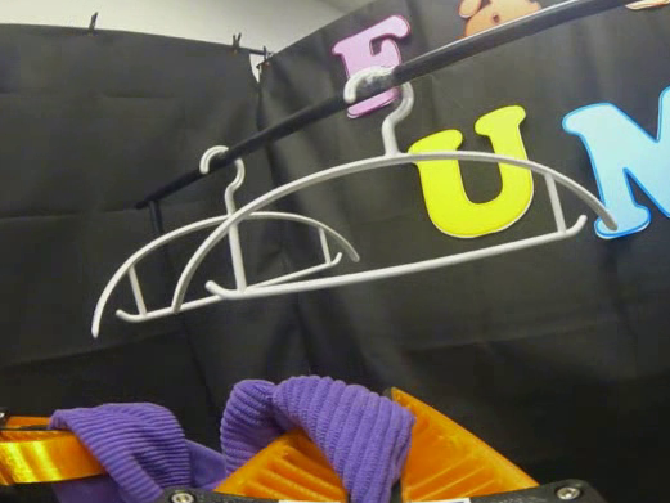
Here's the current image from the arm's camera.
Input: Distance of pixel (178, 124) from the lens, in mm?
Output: Approximately 1136 millimetres
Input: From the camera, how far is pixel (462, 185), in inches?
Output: Approximately 33.4 inches
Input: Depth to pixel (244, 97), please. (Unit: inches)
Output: Approximately 53.7 inches
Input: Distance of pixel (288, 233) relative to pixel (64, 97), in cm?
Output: Approximately 78.9 centimetres
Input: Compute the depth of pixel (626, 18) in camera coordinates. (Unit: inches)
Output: Approximately 24.0 inches
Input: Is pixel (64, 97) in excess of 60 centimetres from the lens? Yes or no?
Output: Yes
